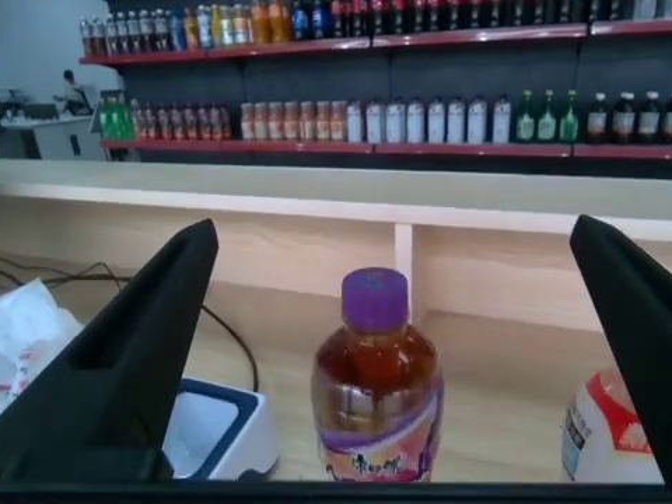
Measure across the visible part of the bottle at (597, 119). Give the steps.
True size ~ 17.5 cm
Opposite edges: (597, 93), (597, 143)
Apparent size = 143 - 93 = 50 px
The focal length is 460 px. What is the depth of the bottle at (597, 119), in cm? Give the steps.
Distance from the camera = focal length * true size / apparent size = 460 * 17.5 / 50 = 161.0 cm
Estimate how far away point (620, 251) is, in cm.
10.6
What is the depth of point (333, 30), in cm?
173.1
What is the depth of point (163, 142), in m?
2.027
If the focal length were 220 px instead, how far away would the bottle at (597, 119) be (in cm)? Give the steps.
Distance from the camera = focal length * true size / apparent size = 220 * 17.5 / 50 = 77.0 cm
